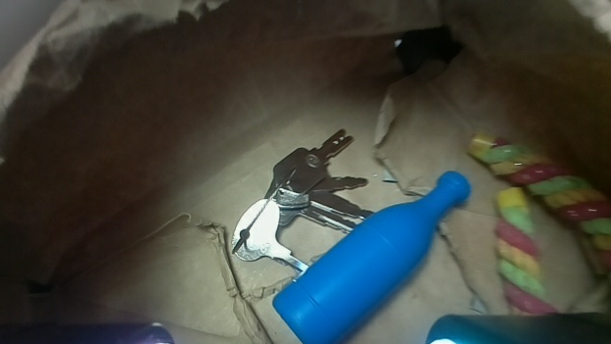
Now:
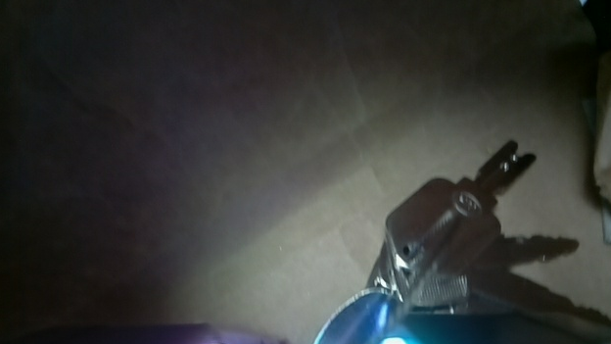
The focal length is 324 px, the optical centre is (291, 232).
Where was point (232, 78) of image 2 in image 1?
[197, 97]
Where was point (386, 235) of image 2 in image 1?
[273, 176]
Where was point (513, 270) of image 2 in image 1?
[333, 192]
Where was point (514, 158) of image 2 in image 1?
[341, 138]
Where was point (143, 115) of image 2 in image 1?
[154, 114]
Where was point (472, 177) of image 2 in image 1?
[318, 148]
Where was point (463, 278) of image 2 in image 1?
[306, 195]
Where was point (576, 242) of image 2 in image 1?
[366, 180]
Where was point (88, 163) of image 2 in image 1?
[128, 136]
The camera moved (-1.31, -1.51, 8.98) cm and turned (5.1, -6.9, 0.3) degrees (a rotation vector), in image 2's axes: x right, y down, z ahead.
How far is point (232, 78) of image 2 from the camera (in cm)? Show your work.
Same point in image 1: (197, 97)
Lens distortion: small
Corrected for the turn = (197, 97) rotated by (-5.1, 6.9, -0.3) degrees = (240, 133)
Disparity in y = 133 - 78 = 55 px
Pixels from centre = 133 - 232 = -99 px
Depth = (focal length · move down - pixels from centre · move ahead) / disparity = (324 · (-1.51) - (-99) · 8.98) / 55 = (-489.24 - (-889.02)) / 55 = 399.78 / 55 = 7.3 cm
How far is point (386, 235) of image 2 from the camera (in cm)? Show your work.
Same point in image 1: (273, 176)
Lens distortion: small
Corrected for the turn = (273, 176) rotated by (-5.1, 6.9, -0.3) degrees = (312, 205)
Disparity in x = 312 - 386 = -74 px
Pixels from centre = 312 - 291 = 21 px
Depth = (focal length · move right - pixels from centre · move ahead) / disparity = (324 · (-1.31) - 21 · 8.98) / (-74) = (-424.44 - 188.58) / (-74) = -613.02 / (-74) = 8.3 cm
